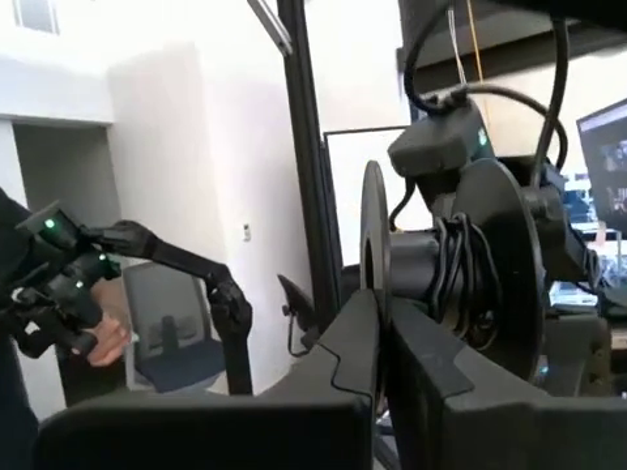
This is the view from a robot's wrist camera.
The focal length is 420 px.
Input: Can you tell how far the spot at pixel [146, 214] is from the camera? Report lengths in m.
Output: 3.257
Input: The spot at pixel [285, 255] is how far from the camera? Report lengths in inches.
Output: 124.2
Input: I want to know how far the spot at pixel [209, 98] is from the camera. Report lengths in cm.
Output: 281.3
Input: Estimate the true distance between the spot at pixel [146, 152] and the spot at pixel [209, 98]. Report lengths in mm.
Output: 705
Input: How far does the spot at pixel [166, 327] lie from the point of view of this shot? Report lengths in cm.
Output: 264.7
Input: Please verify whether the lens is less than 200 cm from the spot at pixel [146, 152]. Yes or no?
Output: No
